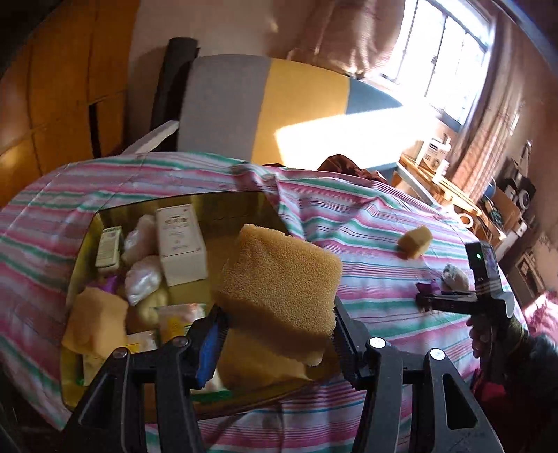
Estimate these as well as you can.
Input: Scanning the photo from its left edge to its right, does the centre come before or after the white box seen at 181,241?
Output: After
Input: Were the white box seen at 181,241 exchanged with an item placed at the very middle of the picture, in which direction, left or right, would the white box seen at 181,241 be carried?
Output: Right
